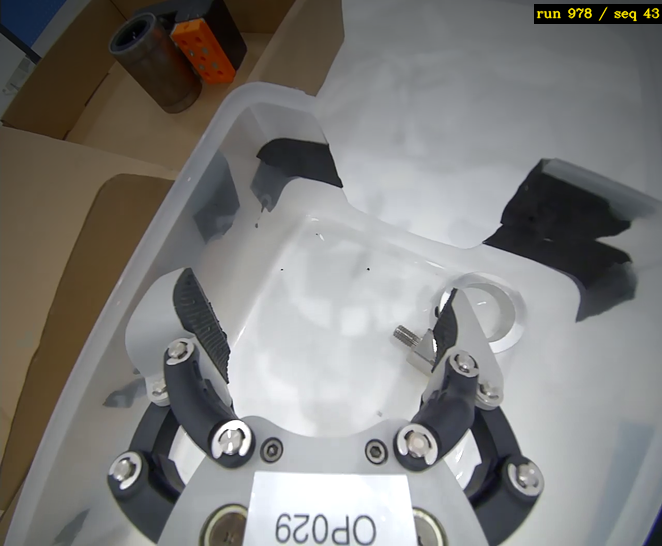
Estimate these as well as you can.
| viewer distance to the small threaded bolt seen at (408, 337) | 157 mm |
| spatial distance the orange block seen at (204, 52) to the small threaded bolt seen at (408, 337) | 306 mm |
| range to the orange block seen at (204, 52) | 219 mm |
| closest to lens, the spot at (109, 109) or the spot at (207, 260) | The spot at (207, 260) |
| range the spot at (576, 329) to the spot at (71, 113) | 553 mm |
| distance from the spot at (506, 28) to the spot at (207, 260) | 336 mm |
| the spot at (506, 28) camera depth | 207 mm |
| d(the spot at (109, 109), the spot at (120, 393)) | 345 mm |
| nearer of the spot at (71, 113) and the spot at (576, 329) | The spot at (576, 329) |
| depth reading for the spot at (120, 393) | 122 mm |
